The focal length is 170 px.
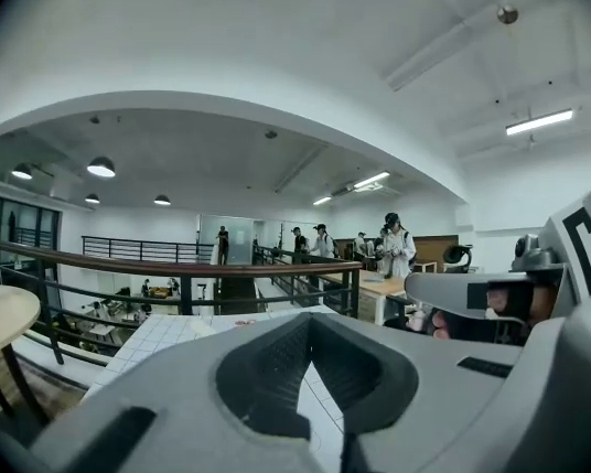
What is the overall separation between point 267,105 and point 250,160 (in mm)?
3504

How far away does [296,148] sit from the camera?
3634mm

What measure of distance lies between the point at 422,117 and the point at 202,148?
465.3 centimetres

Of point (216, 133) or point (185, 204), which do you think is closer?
point (216, 133)

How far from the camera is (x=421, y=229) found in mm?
3717

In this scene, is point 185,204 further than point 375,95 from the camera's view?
Yes

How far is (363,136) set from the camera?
1370mm

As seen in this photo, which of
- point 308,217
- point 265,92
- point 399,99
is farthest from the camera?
point 308,217

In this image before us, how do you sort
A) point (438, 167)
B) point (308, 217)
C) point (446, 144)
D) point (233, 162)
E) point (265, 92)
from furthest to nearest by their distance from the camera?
point (308, 217), point (233, 162), point (446, 144), point (438, 167), point (265, 92)

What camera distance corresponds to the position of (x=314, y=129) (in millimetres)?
1273

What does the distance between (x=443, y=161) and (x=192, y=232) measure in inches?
270.16

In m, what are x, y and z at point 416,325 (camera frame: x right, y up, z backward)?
(0.959, -0.738, -1.064)

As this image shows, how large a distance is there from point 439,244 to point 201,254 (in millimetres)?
7161

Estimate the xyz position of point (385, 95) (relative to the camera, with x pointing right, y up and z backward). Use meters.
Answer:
(1.161, 1.881, -1.607)

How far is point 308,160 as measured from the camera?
12.990 ft

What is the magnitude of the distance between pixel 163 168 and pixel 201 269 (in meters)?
5.122

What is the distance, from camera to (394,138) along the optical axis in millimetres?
1586

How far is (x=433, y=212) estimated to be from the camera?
341.9cm

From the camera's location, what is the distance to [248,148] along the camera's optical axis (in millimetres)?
3631

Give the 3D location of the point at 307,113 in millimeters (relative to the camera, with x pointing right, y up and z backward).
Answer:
(78, 991, -1146)

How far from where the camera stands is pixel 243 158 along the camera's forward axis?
4067 millimetres

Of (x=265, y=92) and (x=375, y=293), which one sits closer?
(x=265, y=92)

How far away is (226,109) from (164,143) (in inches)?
135.55
